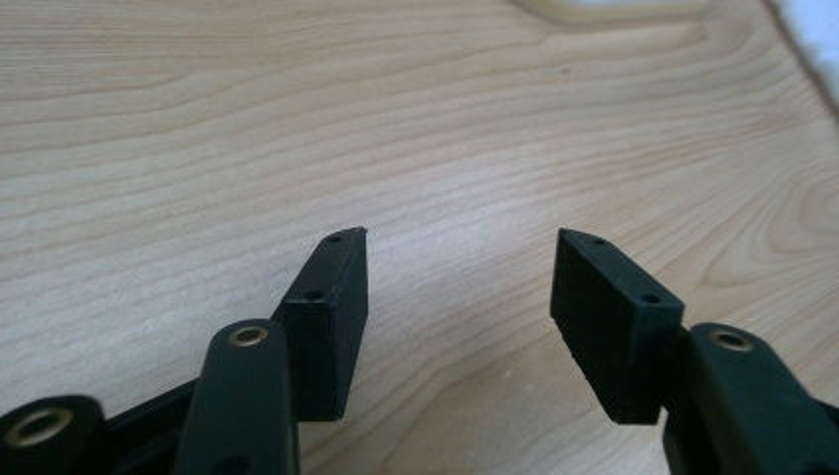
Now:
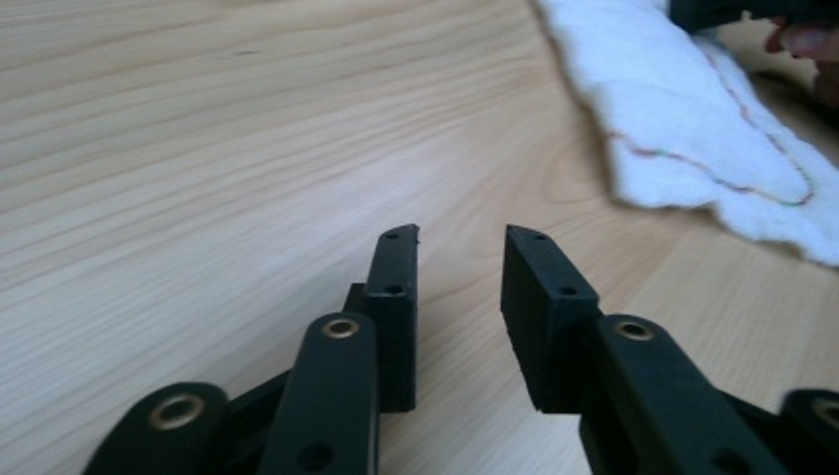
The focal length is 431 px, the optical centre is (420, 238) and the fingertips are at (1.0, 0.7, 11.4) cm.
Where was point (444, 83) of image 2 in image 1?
[708, 115]
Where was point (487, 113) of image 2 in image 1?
[746, 145]
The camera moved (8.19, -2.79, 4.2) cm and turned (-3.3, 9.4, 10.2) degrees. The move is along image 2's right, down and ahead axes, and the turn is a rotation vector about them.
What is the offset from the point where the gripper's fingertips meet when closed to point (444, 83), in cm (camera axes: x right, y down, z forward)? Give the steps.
In image 1: (708, 115)
Lens distortion: small
Corrected for the turn = (708, 115) rotated by (3.3, -9.4, -10.2) degrees = (594, 59)
Disparity in x = 594 - 444 = 150 px
Pixels from centre = 594 - 420 = 174 px
Depth = (focal length * move right - pixels from centre * move ahead) / disparity = (431 * 8.19 - 174 * 4.2) / 150 = (3529.89 - 730.8) / 150 = 2799.09 / 150 = 18.7 cm
Right of the camera = (x - centre x) * depth / focal length = (444 - 420) * 18.7 / 431 = 1.0 cm
Down from the camera = (y - centre y) * depth / focal length = (83 - 238) * 18.7 / 431 = -6.7 cm
Offset = (right, down, depth) - fingertips = (1.0, -6.7, 18.7) - (1.0, 0.7, 11.4) = (0.0, -7.4, 7.3) cm
Would closing now pinch that exact spot? no
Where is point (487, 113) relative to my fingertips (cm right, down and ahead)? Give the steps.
In image 1: (746, 145)
Lens distortion: small
Corrected for the turn = (746, 145) rotated by (3.3, -9.4, -10.2) degrees = (630, 83)
Disparity in x = 630 - 487 = 143 px
Pixels from centre = 630 - 420 = 210 px
Depth = (focal length * move right - pixels from centre * move ahead) / disparity = (431 * 8.19 - 210 * 4.2) / 143 = (3529.89 - 882) / 143 = 2647.89 / 143 = 18.5 cm
Right of the camera = (x - centre x) * depth / focal length = (487 - 420) * 18.5 / 431 = 2.9 cm
Down from the camera = (y - centre y) * depth / focal length = (113 - 238) * 18.5 / 431 = -5.4 cm
Offset = (right, down, depth) - fingertips = (2.9, -5.4, 18.5) - (1.0, 0.7, 11.4) = (1.9, -6.1, 7.1) cm
Would closing now pinch that exact spot? no
